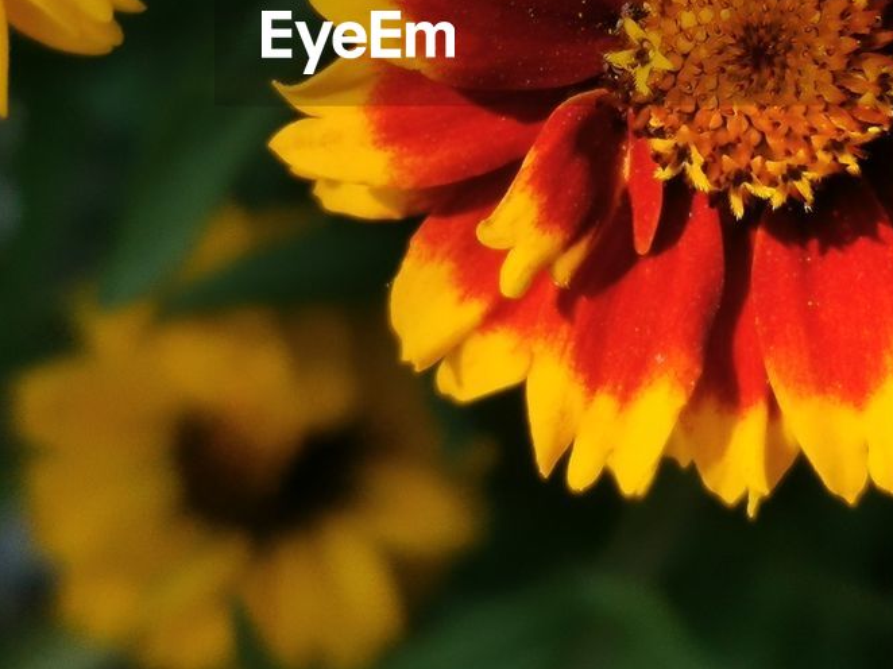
[request] What depth does the camera see pixel (727,212) at (centimeters)? Round it. Say it as you would aloud.
[reply] thirteen centimetres
[request] From this vantage point, how far off is the disc floret located at (762,55) (centimeters)? Round it. Say it as you would aloud.
[reply] thirteen centimetres
[request] how far away is the flower petal located at (842,337) from the camera in this shot
(Unit: centimeters) Round it. Say it as you would aloud.
[reply] twelve centimetres
[request] What's the range from the camera to the daisy-like flower located at (737,57) (centimeters)? Round it. Say it as you would aloud.
[reply] thirteen centimetres
[request] The flower petal located at (842,337) to pixel (459,89), how far (centimeters)? Round it. Say it as you would aloud.
[reply] two centimetres
